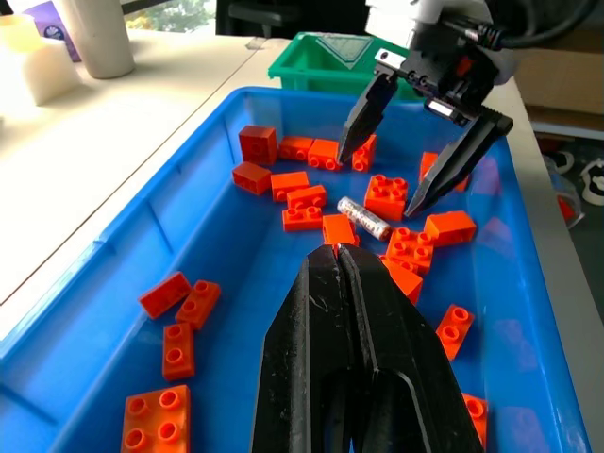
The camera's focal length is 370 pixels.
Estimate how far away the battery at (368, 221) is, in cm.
28.2
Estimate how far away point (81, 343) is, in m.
0.187
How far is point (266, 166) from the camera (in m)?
0.339
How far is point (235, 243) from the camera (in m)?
0.272
